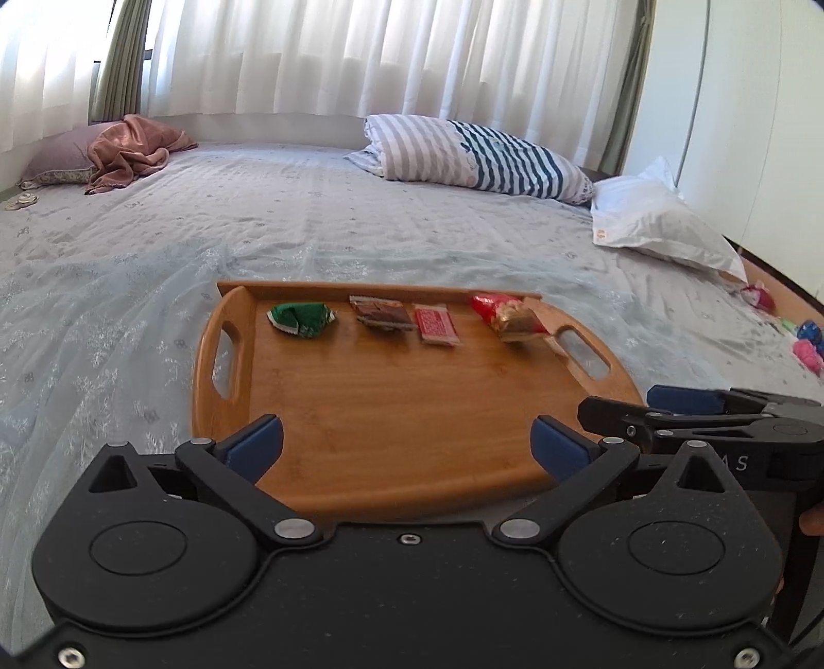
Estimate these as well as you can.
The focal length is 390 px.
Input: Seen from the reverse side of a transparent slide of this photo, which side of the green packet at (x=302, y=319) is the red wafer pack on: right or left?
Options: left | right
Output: left
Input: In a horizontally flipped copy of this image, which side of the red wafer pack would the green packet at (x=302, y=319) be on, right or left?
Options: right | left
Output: right
